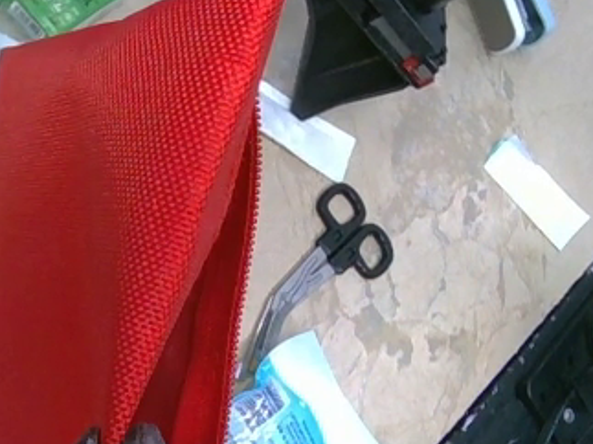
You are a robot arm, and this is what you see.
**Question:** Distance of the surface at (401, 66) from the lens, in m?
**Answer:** 0.427 m

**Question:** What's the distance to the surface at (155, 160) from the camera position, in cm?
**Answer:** 13.4 cm

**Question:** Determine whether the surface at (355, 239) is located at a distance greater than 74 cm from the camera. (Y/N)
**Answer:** N

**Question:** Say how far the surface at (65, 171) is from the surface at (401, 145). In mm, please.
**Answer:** 409 mm

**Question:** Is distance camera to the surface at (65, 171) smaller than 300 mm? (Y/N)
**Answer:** Y

